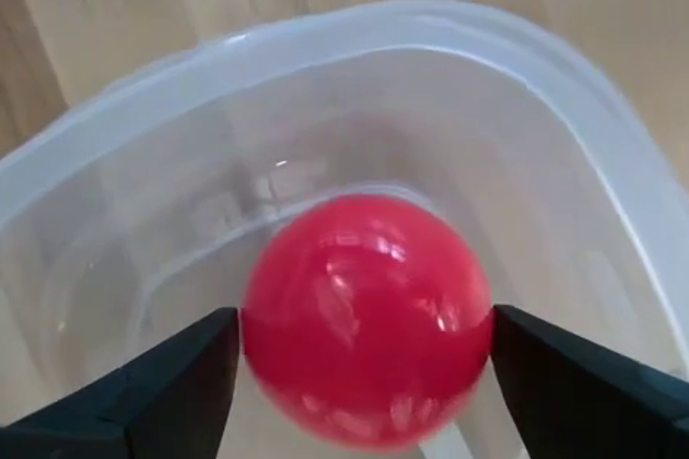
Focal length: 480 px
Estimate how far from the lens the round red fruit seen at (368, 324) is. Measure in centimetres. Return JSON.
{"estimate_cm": 9}

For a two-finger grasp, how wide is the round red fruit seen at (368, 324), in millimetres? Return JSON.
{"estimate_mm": 50}

